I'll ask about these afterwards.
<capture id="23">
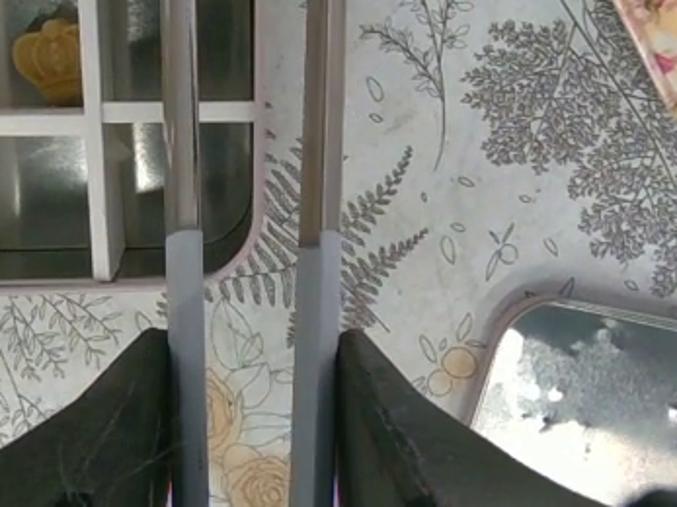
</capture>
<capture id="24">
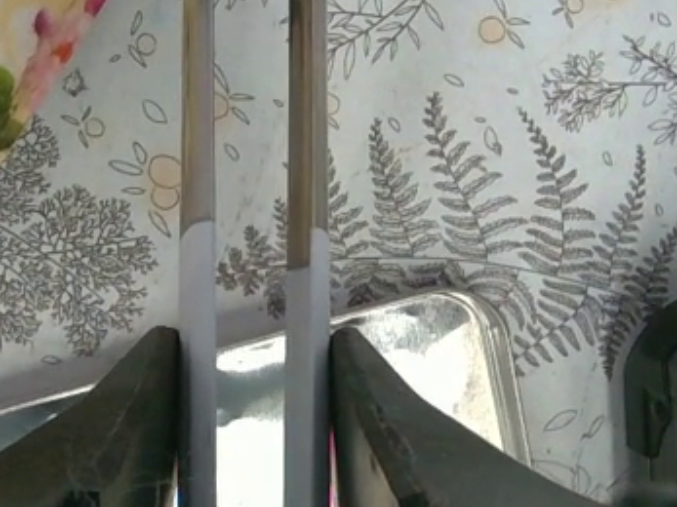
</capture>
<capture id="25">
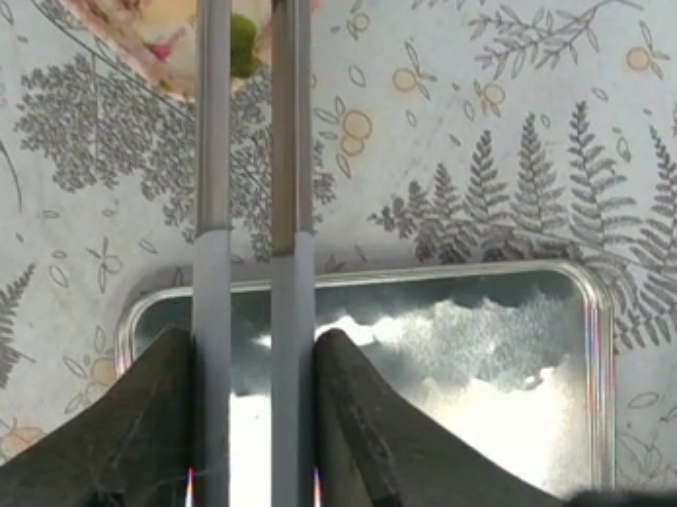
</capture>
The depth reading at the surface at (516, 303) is 33 cm.
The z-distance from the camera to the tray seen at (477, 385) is 33 cm.
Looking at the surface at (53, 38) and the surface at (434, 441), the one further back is the surface at (53, 38).
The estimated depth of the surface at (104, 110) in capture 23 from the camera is 21 cm.
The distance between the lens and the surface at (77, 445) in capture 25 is 9 cm.
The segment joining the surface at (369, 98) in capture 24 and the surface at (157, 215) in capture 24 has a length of 7 cm.
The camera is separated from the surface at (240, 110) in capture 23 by 22 cm.
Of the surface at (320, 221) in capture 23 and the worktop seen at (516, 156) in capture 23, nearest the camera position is the surface at (320, 221) in capture 23.
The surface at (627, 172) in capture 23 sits 29 cm from the camera.
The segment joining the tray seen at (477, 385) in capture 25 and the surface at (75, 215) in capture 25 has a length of 17 cm.
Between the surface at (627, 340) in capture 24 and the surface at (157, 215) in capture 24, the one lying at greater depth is the surface at (627, 340) in capture 24.
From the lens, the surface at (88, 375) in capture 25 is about 32 cm away.
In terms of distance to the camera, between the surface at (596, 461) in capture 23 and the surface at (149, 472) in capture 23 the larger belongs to the surface at (596, 461) in capture 23.
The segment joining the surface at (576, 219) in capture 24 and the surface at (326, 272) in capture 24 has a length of 16 cm.
